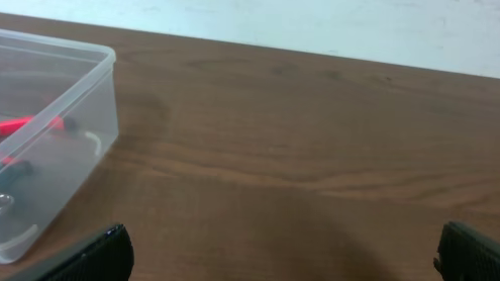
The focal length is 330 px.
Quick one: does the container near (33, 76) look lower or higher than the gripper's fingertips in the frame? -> higher
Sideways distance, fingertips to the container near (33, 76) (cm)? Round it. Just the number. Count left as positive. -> +26
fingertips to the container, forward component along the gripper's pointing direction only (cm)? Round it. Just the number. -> 25
